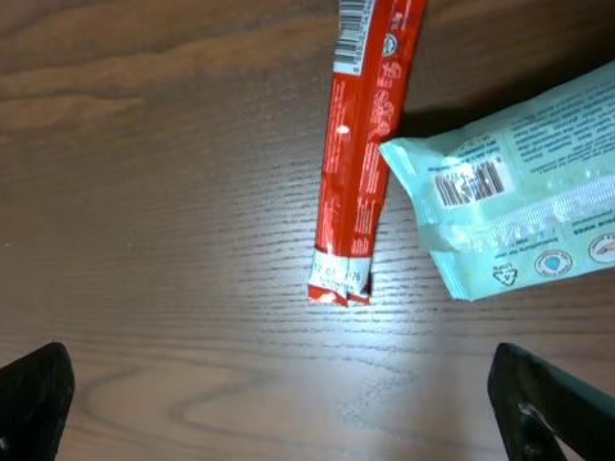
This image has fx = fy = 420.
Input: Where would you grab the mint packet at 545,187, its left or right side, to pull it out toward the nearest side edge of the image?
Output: right
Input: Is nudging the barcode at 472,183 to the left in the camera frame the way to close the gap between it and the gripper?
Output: yes
